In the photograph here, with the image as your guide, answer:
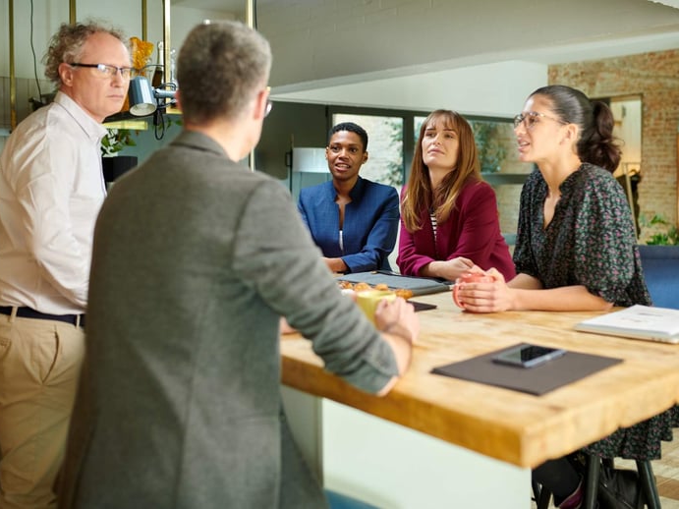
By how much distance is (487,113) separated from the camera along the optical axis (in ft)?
30.0

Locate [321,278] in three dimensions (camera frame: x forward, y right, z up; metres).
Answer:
(1.26, -0.03, -0.04)

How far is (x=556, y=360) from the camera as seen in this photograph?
1.56 m

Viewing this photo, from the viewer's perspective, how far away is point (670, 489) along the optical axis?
140 inches

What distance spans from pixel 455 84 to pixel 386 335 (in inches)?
300

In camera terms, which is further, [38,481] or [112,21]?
[112,21]

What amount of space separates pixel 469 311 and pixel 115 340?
1111 mm

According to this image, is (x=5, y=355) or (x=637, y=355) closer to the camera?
(x=637, y=355)

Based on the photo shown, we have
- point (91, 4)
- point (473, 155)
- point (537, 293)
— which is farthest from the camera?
point (91, 4)

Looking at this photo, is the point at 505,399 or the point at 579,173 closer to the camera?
the point at 505,399

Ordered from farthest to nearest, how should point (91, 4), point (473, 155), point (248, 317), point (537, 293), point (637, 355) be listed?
point (91, 4), point (473, 155), point (537, 293), point (637, 355), point (248, 317)

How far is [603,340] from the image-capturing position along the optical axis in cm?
176

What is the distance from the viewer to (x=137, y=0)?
19.2 feet

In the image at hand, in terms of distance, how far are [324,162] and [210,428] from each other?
5861mm

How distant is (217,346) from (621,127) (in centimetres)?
968

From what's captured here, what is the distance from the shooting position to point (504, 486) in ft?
6.37

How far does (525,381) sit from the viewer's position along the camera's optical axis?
4.60ft

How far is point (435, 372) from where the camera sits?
149 cm

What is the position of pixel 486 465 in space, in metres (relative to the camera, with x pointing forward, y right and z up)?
(1.89, 0.36, -0.52)

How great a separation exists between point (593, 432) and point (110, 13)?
534 centimetres

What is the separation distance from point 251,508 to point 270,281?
1.30ft

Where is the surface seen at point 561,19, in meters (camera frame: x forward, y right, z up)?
(4.33, 1.24, 1.32)

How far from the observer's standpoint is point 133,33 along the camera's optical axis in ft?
19.3
